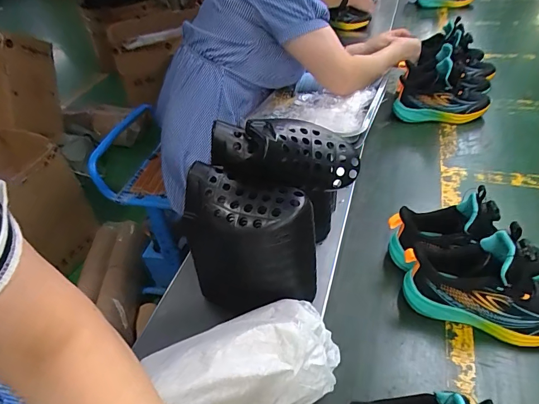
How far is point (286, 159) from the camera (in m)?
0.454
